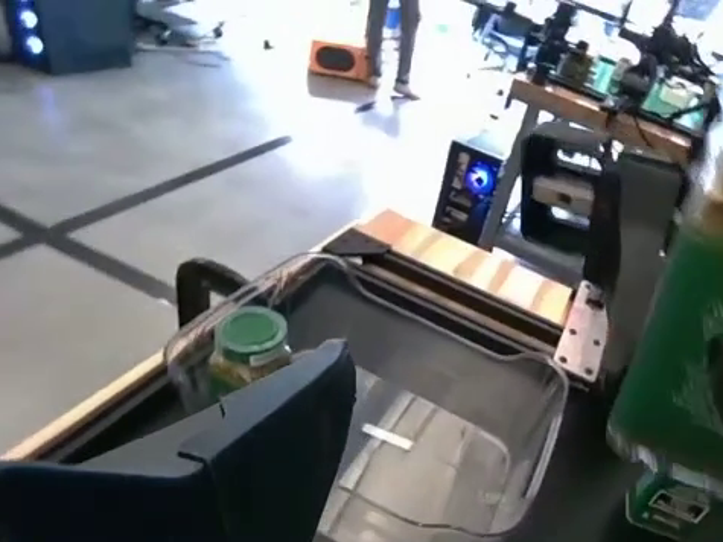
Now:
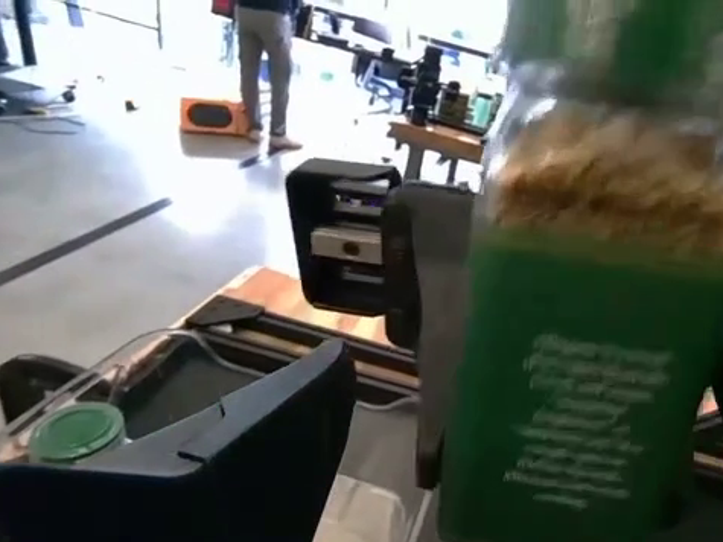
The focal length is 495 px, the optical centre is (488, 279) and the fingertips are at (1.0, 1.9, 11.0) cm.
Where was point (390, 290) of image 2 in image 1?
[592, 237]
